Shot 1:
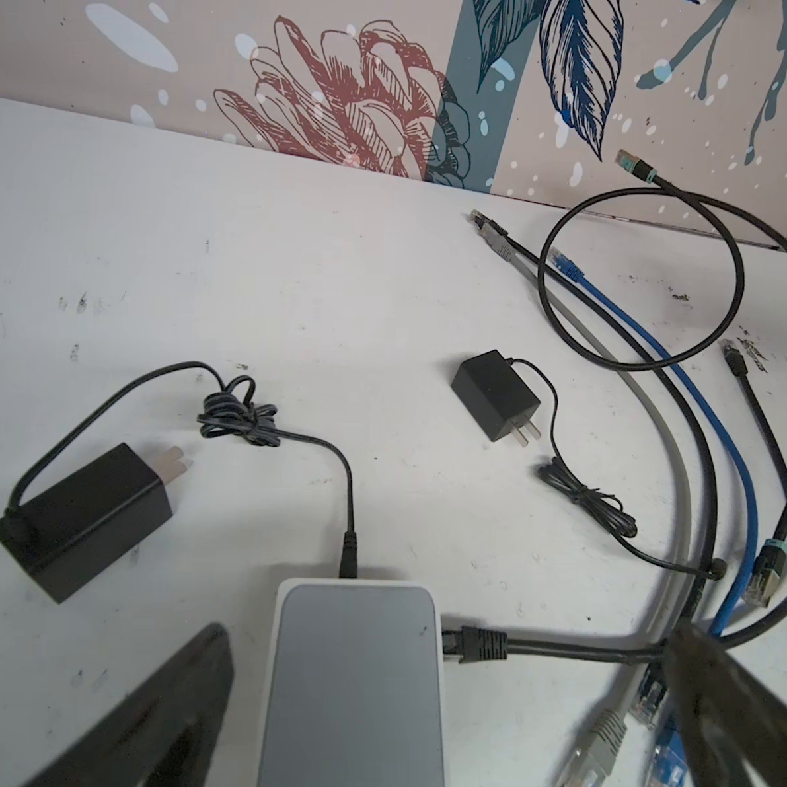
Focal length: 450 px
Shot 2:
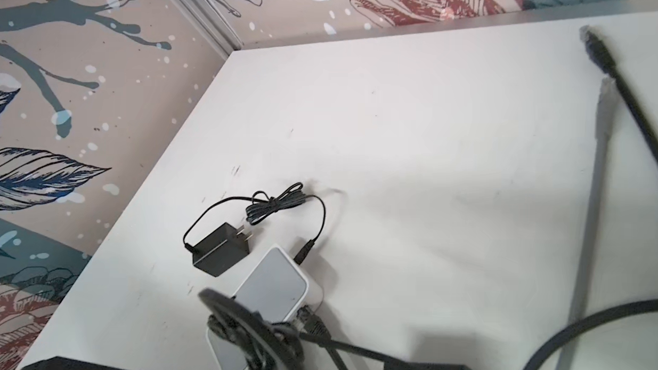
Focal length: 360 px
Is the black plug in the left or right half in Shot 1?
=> left
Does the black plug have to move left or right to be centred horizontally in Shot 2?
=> right
